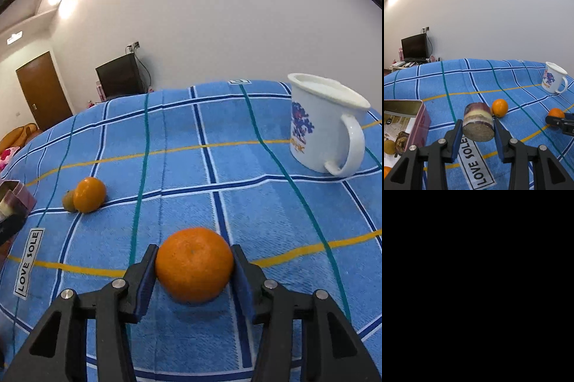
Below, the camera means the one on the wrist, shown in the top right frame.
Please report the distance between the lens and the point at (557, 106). Around 22.6 cm.
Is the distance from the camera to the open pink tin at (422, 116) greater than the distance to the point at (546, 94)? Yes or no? No.
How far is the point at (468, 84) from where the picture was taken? Around 27.1 cm.
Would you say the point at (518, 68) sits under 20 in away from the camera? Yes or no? Yes.
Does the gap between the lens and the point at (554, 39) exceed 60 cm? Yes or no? Yes.
